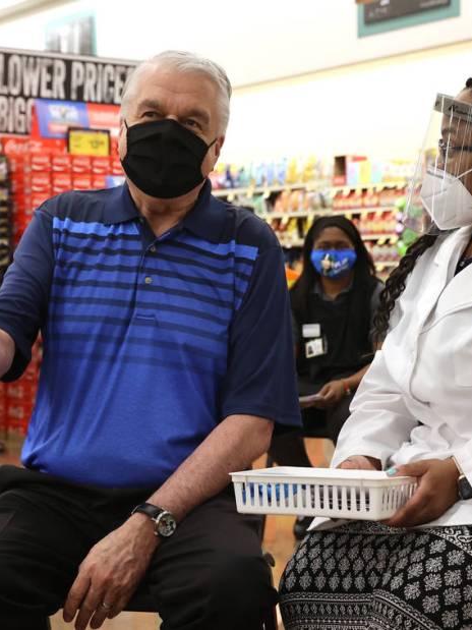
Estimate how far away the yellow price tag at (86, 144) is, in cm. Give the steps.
Opposite edges: (66, 141), (110, 144)
Real size ≈ 32.3 cm
Apparent size = √((110 - 66)² + (144 - 141)²) = 44 px
Focal length ≈ 990 px
Distance = focal length · real size / apparent size = 990 · 32.3 / 44 = 726.7 cm
